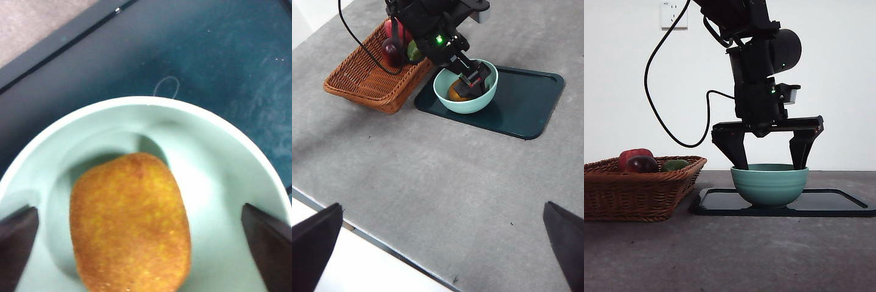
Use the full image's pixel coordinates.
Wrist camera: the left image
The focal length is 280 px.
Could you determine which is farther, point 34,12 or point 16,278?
point 34,12

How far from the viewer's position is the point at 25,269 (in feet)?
0.40

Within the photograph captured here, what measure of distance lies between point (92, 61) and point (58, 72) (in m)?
0.02

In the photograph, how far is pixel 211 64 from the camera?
0.17 meters

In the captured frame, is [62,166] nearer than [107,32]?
Yes

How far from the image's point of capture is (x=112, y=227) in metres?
0.12

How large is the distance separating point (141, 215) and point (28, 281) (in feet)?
0.19

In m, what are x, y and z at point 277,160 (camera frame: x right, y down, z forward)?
(0.079, 0.009, 0.169)

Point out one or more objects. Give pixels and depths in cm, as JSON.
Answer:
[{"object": "golden oval fruit", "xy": [129, 222], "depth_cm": 11.9}]

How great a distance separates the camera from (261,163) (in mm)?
111

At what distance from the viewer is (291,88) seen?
169 mm

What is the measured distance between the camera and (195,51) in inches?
6.68

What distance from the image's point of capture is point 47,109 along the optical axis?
0.551 ft

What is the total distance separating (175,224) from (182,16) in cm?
12.4

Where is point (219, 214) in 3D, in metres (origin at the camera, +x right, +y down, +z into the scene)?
(0.041, 0.038, 0.155)

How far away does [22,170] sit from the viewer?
0.11 m

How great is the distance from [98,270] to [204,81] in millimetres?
120

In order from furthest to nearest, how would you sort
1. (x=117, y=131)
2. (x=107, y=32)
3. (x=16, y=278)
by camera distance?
(x=107, y=32) > (x=117, y=131) > (x=16, y=278)
